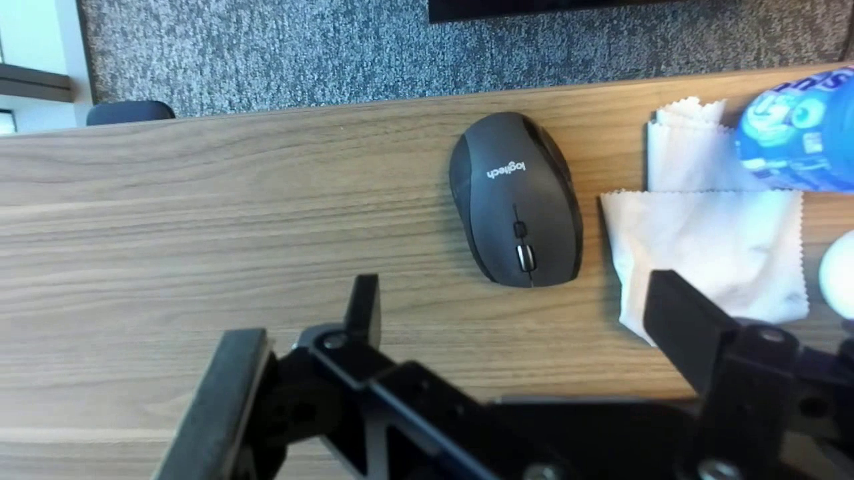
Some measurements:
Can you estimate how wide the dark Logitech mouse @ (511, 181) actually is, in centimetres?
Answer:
6.2 centimetres
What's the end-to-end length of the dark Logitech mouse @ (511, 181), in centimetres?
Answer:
10.1 centimetres
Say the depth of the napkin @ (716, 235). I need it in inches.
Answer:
10.9 inches
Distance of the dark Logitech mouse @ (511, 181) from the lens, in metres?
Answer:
0.259 metres
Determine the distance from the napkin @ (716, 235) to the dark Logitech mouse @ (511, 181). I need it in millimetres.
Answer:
124 millimetres
